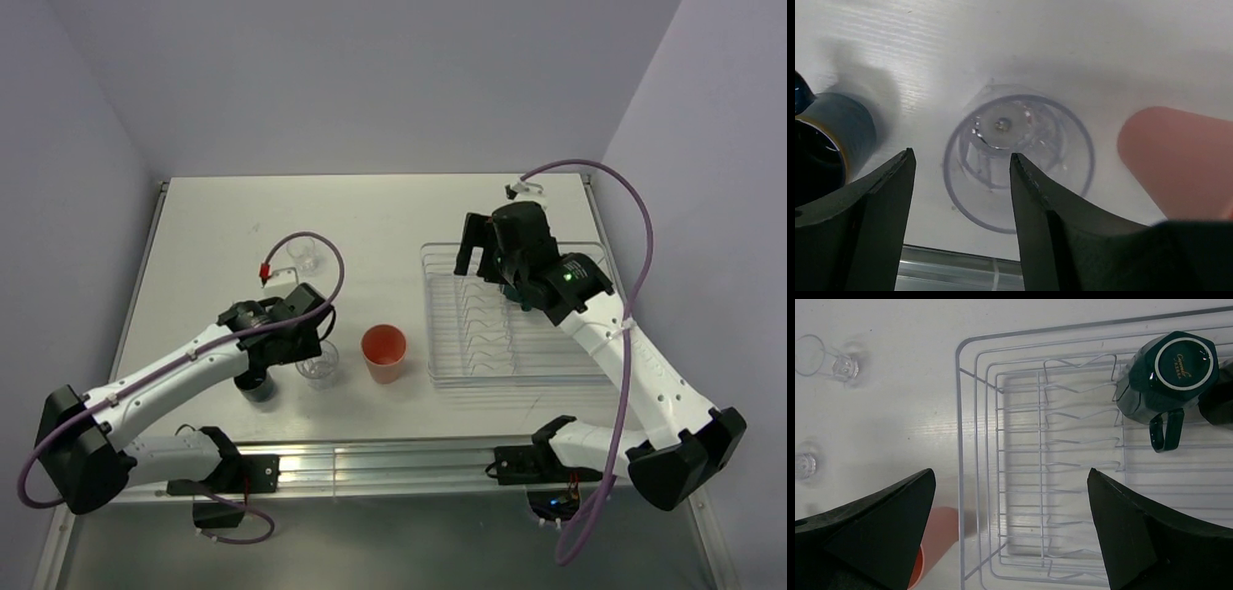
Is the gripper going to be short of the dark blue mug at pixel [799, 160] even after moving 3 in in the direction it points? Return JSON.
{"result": false}
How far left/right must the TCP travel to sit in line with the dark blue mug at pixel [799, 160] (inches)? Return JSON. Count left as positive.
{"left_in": 4.7}
